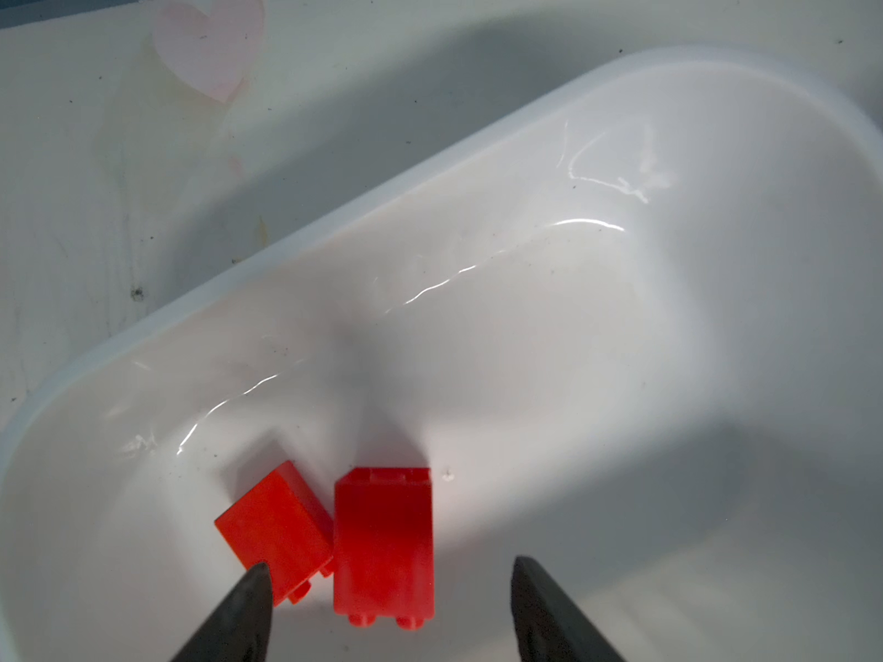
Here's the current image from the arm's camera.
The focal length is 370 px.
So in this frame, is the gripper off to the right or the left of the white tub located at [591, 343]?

left

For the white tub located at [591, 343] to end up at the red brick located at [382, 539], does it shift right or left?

left

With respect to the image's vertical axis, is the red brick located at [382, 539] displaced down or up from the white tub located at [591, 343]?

down

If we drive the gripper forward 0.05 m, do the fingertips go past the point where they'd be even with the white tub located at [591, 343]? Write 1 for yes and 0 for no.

0

